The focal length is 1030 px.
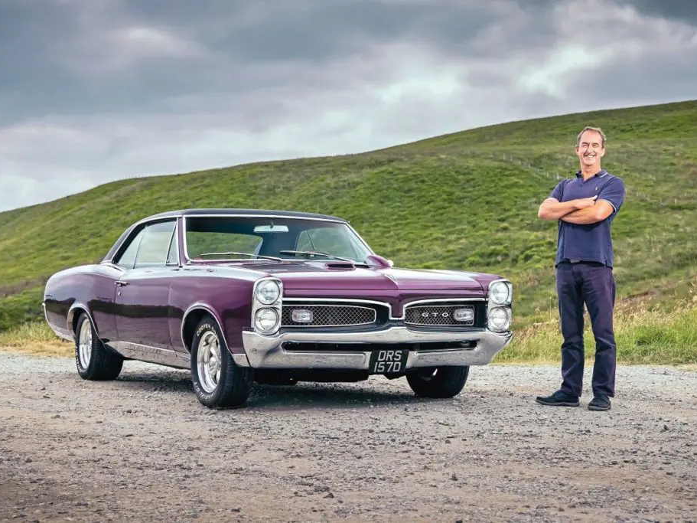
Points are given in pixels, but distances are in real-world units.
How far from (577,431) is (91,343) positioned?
513cm

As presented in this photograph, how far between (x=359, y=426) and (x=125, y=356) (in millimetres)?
3373

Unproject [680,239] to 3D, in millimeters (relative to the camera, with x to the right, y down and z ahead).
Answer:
(13582, -908, 41848)

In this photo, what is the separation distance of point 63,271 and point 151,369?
5.52 ft

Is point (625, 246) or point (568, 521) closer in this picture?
point (568, 521)

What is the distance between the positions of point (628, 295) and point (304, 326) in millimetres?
24288

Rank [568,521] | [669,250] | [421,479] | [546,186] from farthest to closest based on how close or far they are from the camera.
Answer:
[546,186] > [669,250] > [421,479] > [568,521]

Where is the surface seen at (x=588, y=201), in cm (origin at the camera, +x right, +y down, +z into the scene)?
(182, -45, 777)

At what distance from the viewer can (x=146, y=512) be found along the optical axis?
454 centimetres

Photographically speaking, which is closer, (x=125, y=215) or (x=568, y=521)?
(x=568, y=521)

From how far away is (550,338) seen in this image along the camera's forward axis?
1655 cm

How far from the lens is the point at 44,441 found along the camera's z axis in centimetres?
643

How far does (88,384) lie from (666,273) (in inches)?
1150

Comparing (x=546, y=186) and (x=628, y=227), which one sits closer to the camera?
(x=628, y=227)

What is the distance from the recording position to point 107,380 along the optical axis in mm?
10237

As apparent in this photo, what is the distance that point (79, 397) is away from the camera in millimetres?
8775

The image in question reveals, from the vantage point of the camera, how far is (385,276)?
7.81 m

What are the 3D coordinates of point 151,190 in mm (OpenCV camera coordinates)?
(-14385, -5207, 75393)

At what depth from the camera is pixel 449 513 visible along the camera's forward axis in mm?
4565

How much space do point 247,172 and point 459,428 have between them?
6749 centimetres

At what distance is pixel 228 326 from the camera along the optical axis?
24.6 feet

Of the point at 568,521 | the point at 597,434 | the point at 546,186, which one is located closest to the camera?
the point at 568,521

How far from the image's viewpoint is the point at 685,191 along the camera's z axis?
53.7m
